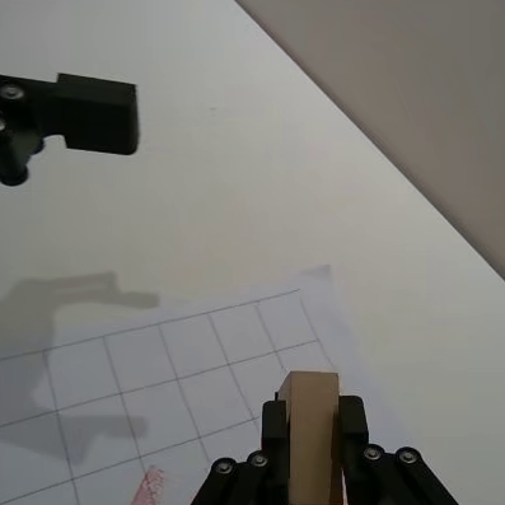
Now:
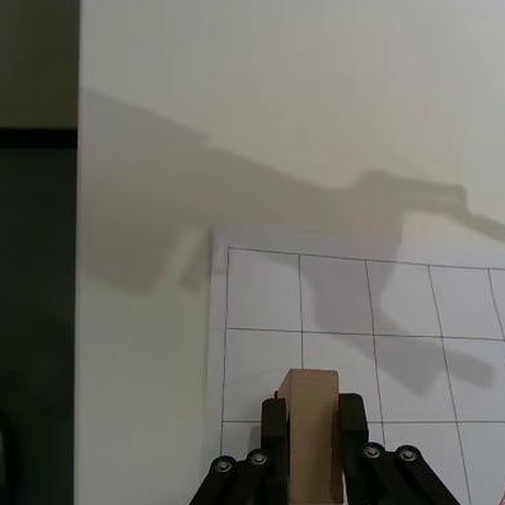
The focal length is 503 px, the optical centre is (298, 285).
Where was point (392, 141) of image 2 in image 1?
[38, 251]
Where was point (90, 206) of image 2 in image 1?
out of view
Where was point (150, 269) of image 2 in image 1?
out of view
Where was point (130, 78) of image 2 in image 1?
out of view
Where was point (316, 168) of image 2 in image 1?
out of view
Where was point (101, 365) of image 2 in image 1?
out of view
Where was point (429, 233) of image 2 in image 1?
[77, 323]
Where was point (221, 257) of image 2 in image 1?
out of view
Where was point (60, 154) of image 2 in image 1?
out of view
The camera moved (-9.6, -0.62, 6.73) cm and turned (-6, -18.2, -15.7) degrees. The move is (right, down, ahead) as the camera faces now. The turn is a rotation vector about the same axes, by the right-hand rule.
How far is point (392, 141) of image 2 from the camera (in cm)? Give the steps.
Same point in image 1: (38, 251)
Lens distortion: small
Without the rotation = (38, 251) rotated by (6, 18.2, 15.7) degrees = (236, 160)
Shift in x = 236 − 392 = -156 px
Pixels from centre = 236 − 298 = -62 px
Depth = (focal length × move right − pixels from centre × move ahead) ÷ shift = (503 × (-9.6) − (-62) × 6.73) ÷ (-156) = (-4828.8 − (-417.26)) ÷ (-156) = -4411.54 ÷ (-156) = 28.3 cm
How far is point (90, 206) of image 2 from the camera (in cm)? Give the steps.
Same point in image 1: out of view, so can't triangulate
Estimated depth ≈ 23.1 cm
